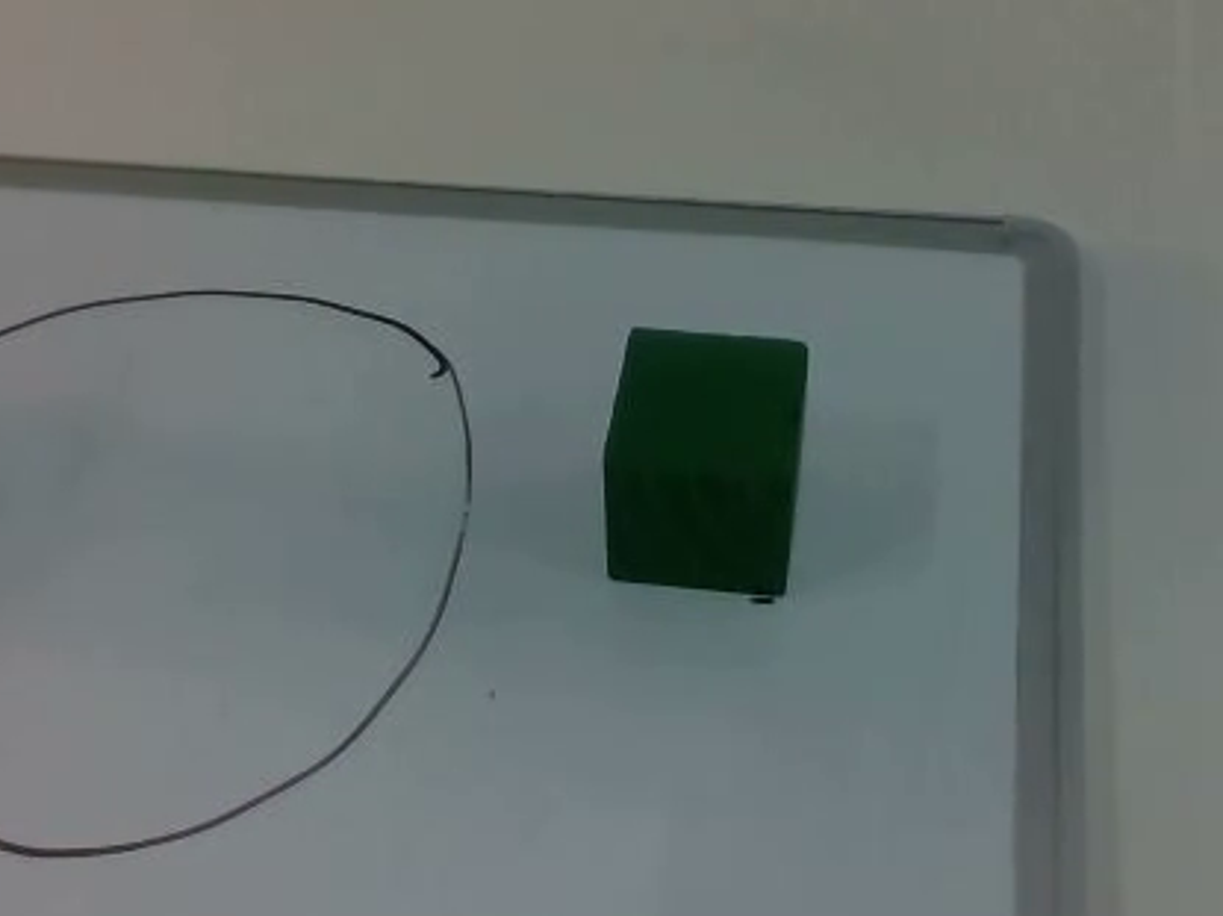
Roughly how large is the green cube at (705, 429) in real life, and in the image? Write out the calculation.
Actual size ≈ 6.8 cm
Opposite edges: (690, 586), (715, 334)
Apparent size = √((715 − 690)² + (586 − 334)²) = 253 px
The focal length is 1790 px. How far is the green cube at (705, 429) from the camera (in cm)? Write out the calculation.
Distance from the camera = focal length × actual size / apparent size = 1790 × 6.8 / 253 = 48.1 cm
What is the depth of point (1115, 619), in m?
0.48
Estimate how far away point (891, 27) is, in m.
0.67
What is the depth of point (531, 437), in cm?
52.6
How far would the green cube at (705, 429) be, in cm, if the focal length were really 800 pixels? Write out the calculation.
Distance from the camera = focal length × actual size / apparent size = 800 × 6.8 / 253 = 21.5 cm
